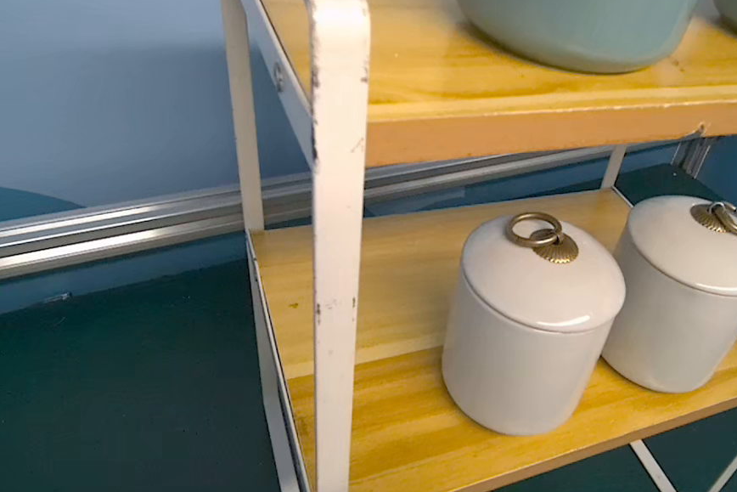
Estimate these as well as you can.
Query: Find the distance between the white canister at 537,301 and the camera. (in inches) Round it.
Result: roughly 9 inches
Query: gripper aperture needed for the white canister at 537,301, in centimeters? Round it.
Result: roughly 7 centimeters
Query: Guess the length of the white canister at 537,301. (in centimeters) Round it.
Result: roughly 10 centimeters
